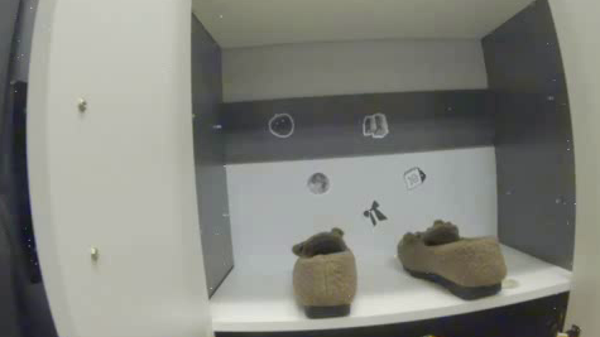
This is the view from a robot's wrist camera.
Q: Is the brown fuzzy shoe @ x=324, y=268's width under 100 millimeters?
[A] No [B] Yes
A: B
